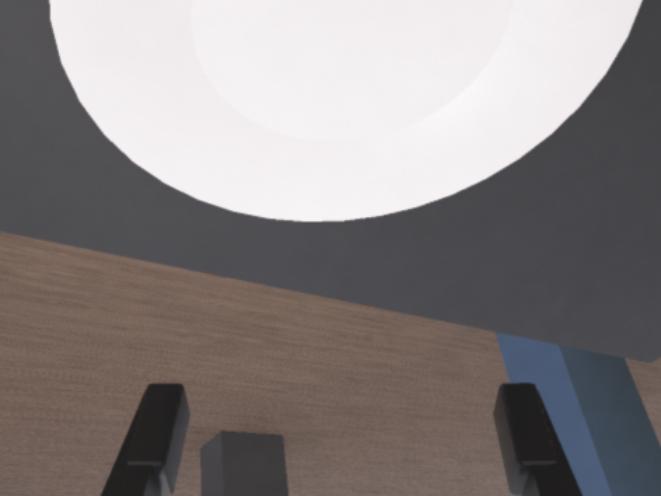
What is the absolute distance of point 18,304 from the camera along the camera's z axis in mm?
1883

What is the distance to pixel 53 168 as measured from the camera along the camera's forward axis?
344 mm

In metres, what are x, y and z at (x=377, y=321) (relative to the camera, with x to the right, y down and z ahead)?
(0.160, 0.250, 2.263)

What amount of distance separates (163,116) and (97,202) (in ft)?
0.288

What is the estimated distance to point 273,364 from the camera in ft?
8.000

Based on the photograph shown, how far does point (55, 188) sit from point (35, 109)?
0.186 ft

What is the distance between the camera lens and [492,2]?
0.289 m

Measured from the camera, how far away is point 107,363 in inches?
88.64

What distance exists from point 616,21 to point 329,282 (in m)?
0.255

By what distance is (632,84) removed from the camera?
348 mm

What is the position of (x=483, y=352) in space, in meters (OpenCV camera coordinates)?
(0.603, 0.410, 2.604)

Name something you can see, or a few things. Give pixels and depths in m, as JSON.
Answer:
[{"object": "plate", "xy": [334, 90], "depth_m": 0.319}]

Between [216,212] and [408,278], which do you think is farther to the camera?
[408,278]

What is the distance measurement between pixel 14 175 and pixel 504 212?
0.288 m

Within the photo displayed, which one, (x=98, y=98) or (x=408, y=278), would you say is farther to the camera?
(x=408, y=278)

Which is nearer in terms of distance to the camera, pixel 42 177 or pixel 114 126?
pixel 114 126

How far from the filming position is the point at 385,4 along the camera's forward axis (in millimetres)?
283

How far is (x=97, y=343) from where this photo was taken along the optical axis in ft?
6.990
